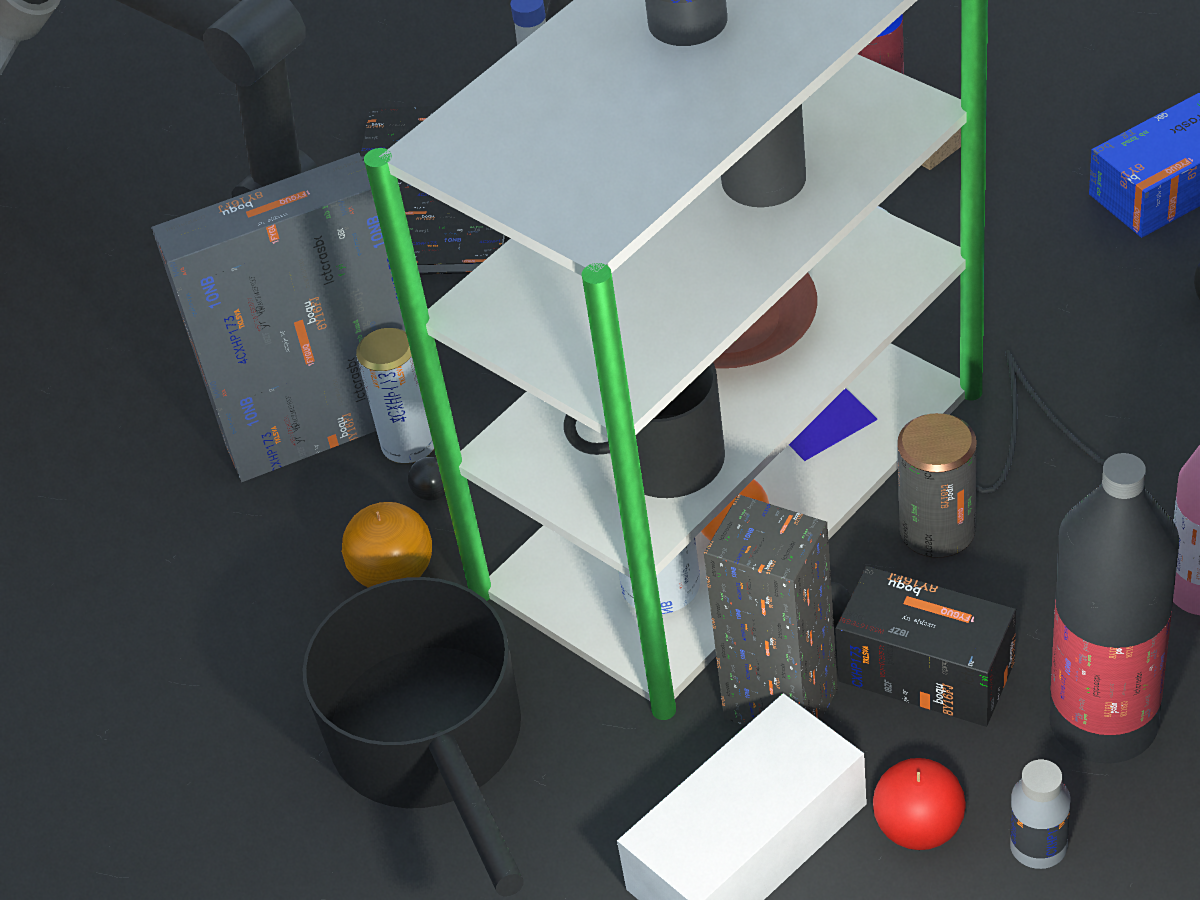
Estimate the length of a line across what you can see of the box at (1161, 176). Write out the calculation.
Real size ≈ 9.8 cm
Edge pixels: (1135, 126), (1182, 215)
Size in the image = √((1182 - 1135)² + (215 - 126)²) = 101 px
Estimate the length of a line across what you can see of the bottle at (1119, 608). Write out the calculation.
Real size ≈ 8.6 cm
Edge pixels: (1055, 605), (1171, 611)
Size in the image = √((1171 - 1055)² + (611 - 605)²) = 116 px
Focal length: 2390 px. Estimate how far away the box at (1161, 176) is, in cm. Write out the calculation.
Distance = focal length × real size / size in the image = 2390 × 9.8 / 101 = 231.9 cm
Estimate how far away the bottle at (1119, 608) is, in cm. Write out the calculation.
Distance = focal length × real size / size in the image = 2390 × 8.6 / 116 = 177.2 cm
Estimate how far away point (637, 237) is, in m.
1.642
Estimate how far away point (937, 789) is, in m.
1.846
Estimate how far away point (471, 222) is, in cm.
240.9
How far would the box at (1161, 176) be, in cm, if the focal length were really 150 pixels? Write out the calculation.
Distance = focal length × real size / size in the image = 150 × 9.8 / 101 = 14.6 cm
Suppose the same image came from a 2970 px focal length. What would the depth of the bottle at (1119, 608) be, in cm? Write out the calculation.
Distance = focal length × real size / size in the image = 2970 × 8.6 / 116 = 220.2 cm
